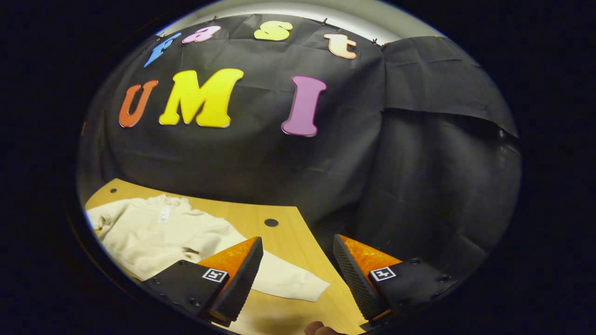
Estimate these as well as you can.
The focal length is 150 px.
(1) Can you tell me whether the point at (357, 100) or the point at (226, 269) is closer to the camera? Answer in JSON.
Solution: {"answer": "point at (226, 269)"}
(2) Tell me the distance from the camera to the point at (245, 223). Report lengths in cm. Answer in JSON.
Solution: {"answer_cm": 49.0}
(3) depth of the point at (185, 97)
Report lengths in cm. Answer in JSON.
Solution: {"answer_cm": 44.6}
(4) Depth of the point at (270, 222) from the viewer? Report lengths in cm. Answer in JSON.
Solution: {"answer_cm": 52.9}
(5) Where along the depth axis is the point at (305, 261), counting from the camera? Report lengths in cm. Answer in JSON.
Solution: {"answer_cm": 35.0}
